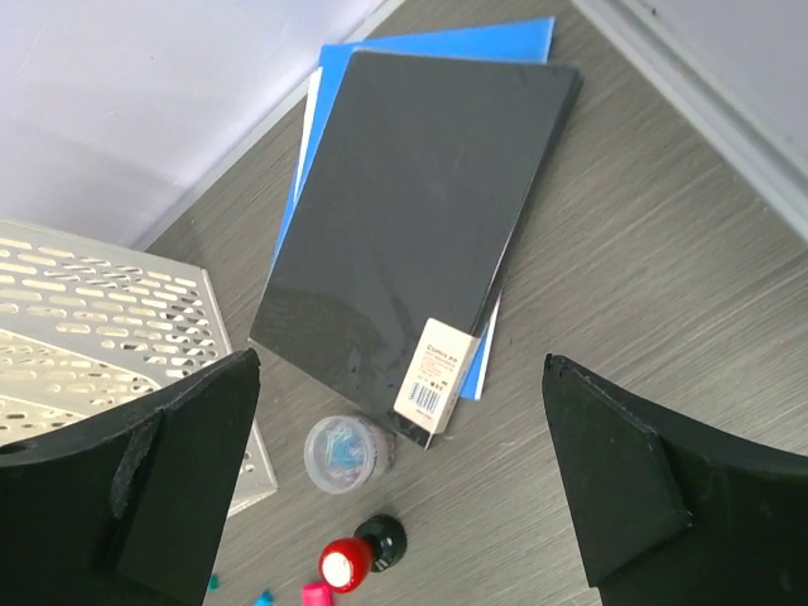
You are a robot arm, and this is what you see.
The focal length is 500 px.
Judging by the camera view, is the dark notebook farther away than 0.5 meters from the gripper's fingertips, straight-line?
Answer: No.
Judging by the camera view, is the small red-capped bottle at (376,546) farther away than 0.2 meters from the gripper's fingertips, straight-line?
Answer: Yes.
